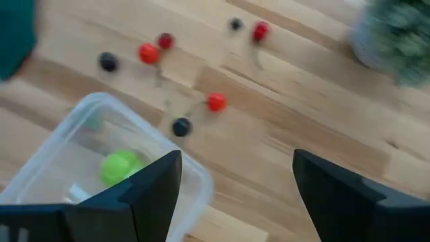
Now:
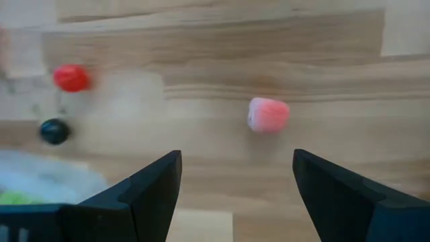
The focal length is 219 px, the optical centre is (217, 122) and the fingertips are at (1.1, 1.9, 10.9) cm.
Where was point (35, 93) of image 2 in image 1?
[175, 94]
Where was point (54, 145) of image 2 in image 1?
[176, 136]
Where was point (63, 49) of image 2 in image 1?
[214, 81]
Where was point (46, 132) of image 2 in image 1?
[180, 126]
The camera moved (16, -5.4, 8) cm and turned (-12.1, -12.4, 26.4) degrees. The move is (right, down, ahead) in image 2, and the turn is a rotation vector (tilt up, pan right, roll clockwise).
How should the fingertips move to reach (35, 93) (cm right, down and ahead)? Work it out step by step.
Same point in image 1: (175, 94)
Lens distortion: small
With the camera's turn undone = (175, 94) rotated by (12.1, 12.4, -26.4) degrees = (202, 59)
Shift in x = 202 - 35 = 167 px
Pixels from centre = 202 - 217 = -15 px
Depth = (focal length * move right - pixels from centre * move ahead) / shift = (219 * 16 - (-15) * 8) / 167 = (3504 - (-120)) / 167 = 3624 / 167 = 21.7 cm
Right of the camera ~ -18.4 cm
Down from the camera ~ -2.9 cm
Offset = (right, down, depth) - fingertips = (-18.4, -2.9, 21.7) - (1.1, 1.9, 10.9) = (-19.5, -4.8, 10.8) cm
Would the fingertips close on that exact spot? no
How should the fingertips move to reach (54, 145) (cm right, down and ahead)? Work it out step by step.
Same point in image 1: (176, 136)
Lens distortion: small
With the camera's turn undone = (176, 136) rotated by (12.1, 12.4, -26.4) degrees = (222, 97)
Shift in x = 222 - 54 = 168 px
Pixels from centre = 222 - 217 = 5 px
Depth = (focal length * move right - pixels from centre * move ahead) / shift = (219 * 16 - 5 * 8) / 168 = (3504 - 40) / 168 = 3464 / 168 = 20.6 cm
Right of the camera ~ -15.7 cm
Down from the camera ~ 2.2 cm
Offset = (right, down, depth) - fingertips = (-15.7, 2.2, 20.6) - (1.1, 1.9, 10.9) = (-16.8, 0.3, 9.7) cm
Would the fingertips close on that exact spot? no
